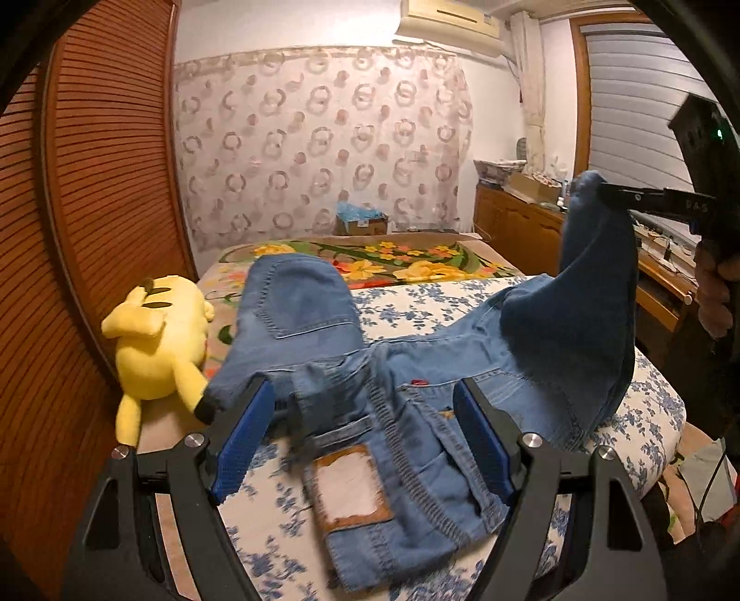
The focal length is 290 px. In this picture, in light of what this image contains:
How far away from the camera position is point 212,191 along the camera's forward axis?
69.03 inches

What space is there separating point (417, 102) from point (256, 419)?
2265 millimetres

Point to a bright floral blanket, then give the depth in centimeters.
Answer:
(416, 258), 128.2 centimeters

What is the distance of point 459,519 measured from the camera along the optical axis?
0.15 meters

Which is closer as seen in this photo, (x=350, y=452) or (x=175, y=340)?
(x=350, y=452)

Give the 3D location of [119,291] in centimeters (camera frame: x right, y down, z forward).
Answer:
(-67.7, -5.4, 57.8)

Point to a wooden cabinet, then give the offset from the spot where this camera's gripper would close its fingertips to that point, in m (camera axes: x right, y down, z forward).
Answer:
[518,221], offset (1.079, -0.650, 1.574)

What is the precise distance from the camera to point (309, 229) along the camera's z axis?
2055 millimetres

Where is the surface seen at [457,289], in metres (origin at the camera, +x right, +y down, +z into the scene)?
(0.175, -0.039, 0.508)

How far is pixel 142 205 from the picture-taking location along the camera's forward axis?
699 millimetres

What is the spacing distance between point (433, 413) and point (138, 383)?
1.804 ft

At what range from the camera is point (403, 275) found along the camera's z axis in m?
1.12

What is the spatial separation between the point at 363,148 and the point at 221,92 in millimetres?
1146

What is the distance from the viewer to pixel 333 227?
2086 mm

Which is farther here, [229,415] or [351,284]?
[351,284]

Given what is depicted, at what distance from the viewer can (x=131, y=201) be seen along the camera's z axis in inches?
24.61

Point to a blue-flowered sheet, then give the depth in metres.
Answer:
(416,300), 0.474 metres

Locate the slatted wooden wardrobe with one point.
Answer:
(93, 184)

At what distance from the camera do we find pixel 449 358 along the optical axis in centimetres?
30.0

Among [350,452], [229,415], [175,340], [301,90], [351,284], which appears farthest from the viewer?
[301,90]

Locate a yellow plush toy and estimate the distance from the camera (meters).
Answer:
(157, 342), 0.455 meters

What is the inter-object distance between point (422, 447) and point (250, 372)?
0.17m
